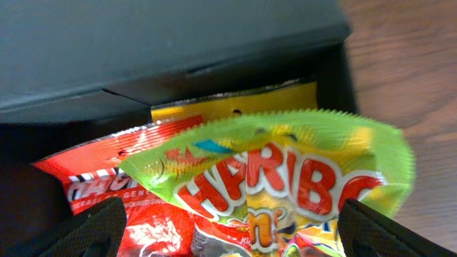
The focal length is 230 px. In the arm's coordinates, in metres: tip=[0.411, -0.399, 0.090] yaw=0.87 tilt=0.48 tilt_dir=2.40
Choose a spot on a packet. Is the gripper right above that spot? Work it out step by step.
Packet: at (267, 175)
Going straight down, the gripper lands at: (227, 200)
Error right in the picture ≈ 0.018 m
Error up in the picture ≈ 0.013 m
Picture right, in the arm's axes = (cos(yaw), sin(yaw)) = (cos(0.87), sin(0.87)) = (0.645, 0.764)
Picture up, in the arm's axes = (-sin(yaw), cos(yaw)) = (-0.764, 0.645)
Move = error right × picture right + error up × picture up = 0.018 × (0.645, 0.764) + 0.013 × (-0.764, 0.645) = (0.002, 0.022) m
New position = tip + move = (0.411, -0.399) + (0.002, 0.022) = (0.413, -0.377) m
Distance to move = √(0.002² + 0.022²) = 0.022 m
Lined up (within 0.02 m)? 0.022 ≥ 0.02, so no
